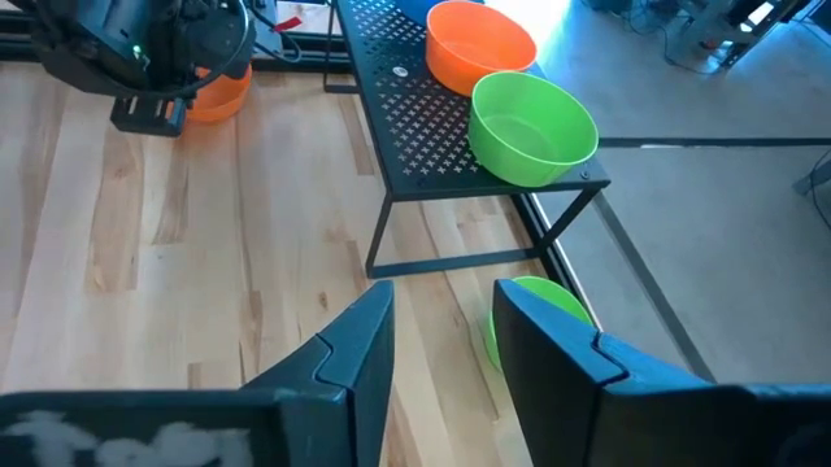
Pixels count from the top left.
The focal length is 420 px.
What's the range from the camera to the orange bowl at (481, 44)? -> 46.5 cm
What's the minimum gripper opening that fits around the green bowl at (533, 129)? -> 11.5 cm
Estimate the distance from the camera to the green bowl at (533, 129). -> 42.5 cm
